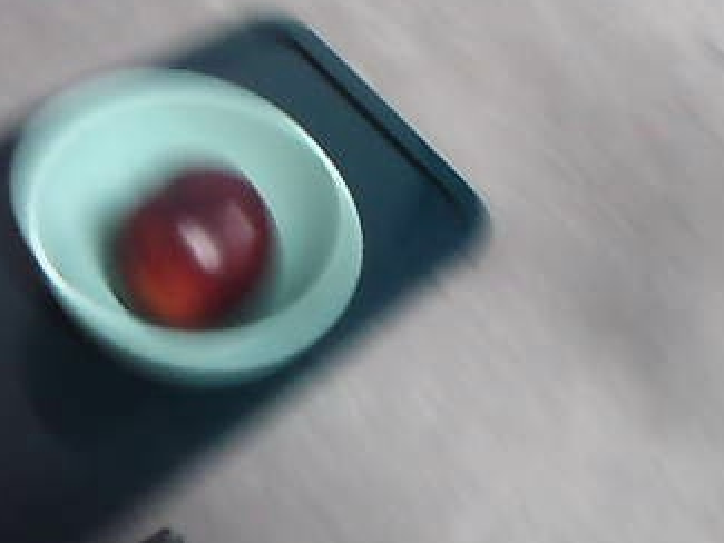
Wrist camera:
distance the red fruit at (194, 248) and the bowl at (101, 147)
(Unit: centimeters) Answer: Around 7.1 centimeters, point to point.
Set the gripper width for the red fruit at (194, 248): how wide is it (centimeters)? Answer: Around 6.5 centimeters, I'd say.
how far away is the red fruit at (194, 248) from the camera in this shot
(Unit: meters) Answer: 0.373 meters.
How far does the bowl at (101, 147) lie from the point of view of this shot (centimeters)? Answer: Maybe 40.6 centimeters.
